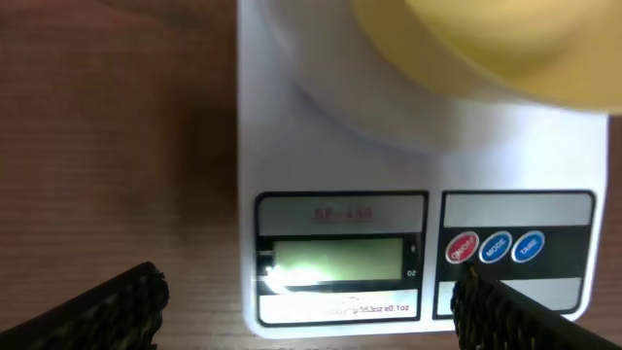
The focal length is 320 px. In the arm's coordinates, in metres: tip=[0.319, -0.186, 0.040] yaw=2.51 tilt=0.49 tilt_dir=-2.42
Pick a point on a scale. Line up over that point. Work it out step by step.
Scale: at (390, 194)
Going straight down, the gripper lands at: (302, 263)
Gap right in the picture ~ 0.034 m
Gap up in the picture ~ 0.027 m
Picture right, in the arm's axes = (cos(yaw), sin(yaw)) = (cos(2.51), sin(2.51)) = (-0.807, 0.590)
Picture up, in the arm's axes = (-sin(yaw), cos(yaw)) = (-0.590, -0.807)
Move = gap right * picture right + gap up * picture up = 0.034 * (-0.807, 0.590) + 0.027 * (-0.590, -0.807) = (-0.043, -0.002) m
Goal = tip + move = (0.319, -0.186) + (-0.043, -0.002) = (0.276, -0.188) m
Distance to move = sqrt((-0.043)**2 + (-0.002)**2) = 0.043 m
Lined up before moving (within 0.02 m)? 0.043 >= 0.02, so no
